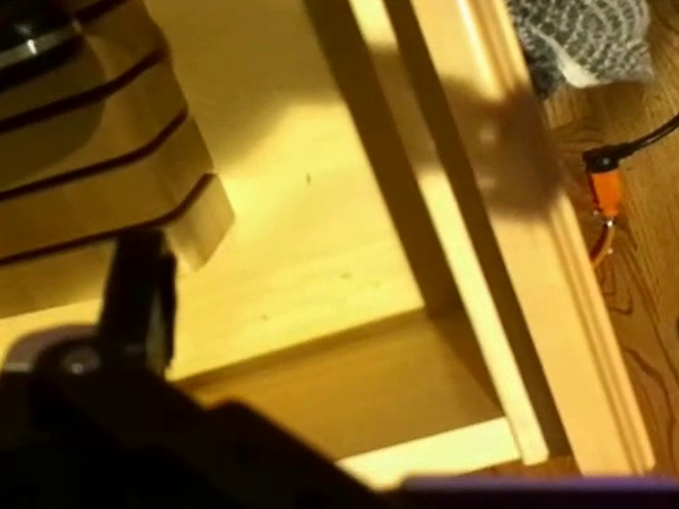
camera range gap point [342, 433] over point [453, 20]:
11.1 centimetres
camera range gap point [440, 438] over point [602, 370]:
5.2 centimetres
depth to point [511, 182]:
23.9 centimetres
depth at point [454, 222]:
27.1 centimetres
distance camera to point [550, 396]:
26.8 centimetres
